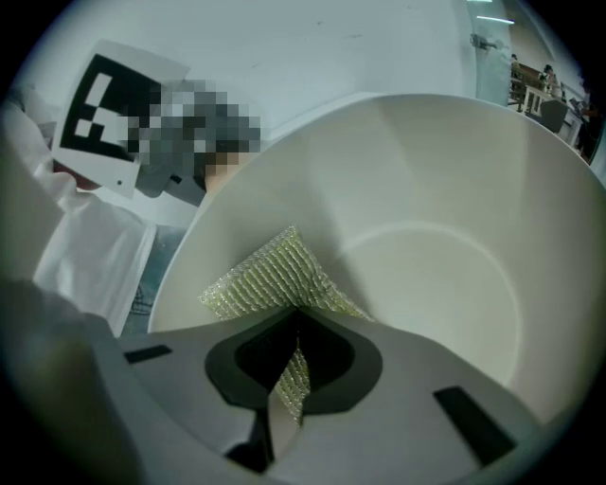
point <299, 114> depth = 44.1 cm
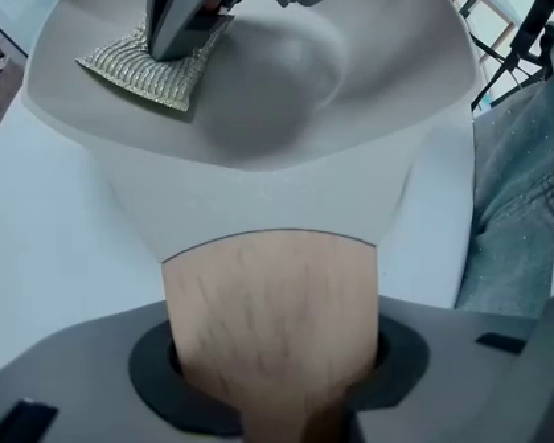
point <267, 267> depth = 5.7 cm
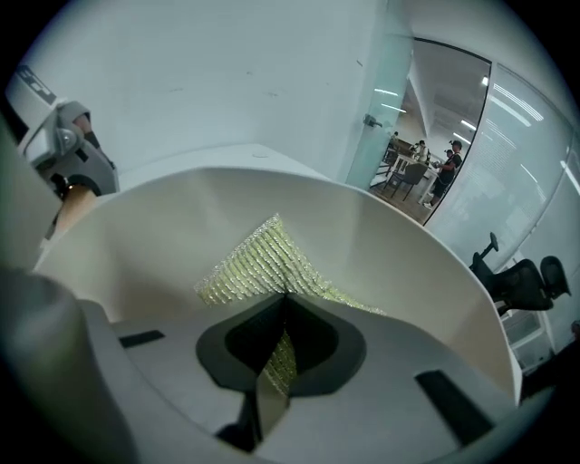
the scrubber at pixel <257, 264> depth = 11.7 cm
